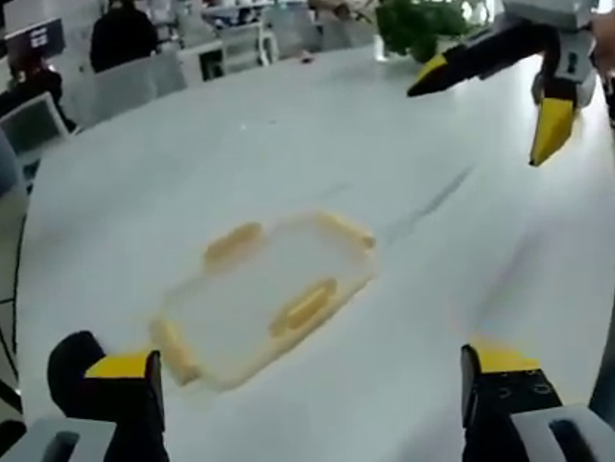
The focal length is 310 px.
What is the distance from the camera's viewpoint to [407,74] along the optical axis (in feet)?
2.64

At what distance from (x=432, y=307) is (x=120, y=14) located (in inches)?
100.73

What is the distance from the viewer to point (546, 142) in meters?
0.14

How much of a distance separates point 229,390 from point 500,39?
346mm

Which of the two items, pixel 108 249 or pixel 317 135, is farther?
pixel 317 135

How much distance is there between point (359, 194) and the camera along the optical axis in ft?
1.16

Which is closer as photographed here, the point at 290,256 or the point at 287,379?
the point at 287,379

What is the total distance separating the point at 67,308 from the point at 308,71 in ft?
2.98

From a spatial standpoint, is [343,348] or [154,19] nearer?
[343,348]

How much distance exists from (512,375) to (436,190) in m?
0.30

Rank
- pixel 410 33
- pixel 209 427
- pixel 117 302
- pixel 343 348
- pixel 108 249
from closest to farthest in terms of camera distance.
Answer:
1. pixel 209 427
2. pixel 343 348
3. pixel 117 302
4. pixel 108 249
5. pixel 410 33

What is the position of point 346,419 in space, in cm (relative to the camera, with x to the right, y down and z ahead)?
(2.4, 11.9, 17.1)

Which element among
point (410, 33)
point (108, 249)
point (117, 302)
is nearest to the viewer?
point (117, 302)

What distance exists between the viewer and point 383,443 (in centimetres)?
15.5

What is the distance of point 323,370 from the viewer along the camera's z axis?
20.0cm

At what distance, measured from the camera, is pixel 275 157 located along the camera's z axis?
44.2cm

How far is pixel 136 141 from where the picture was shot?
0.59m

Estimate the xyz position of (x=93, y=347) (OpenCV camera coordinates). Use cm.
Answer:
(-17.6, 10.0, 20.3)

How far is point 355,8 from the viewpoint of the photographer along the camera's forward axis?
1.25 metres

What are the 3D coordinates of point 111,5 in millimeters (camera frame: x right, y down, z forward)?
(-1493, -1638, 1541)

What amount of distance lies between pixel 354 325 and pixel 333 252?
7.9cm

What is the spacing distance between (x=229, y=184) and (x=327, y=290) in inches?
9.22

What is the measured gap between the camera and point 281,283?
0.866ft
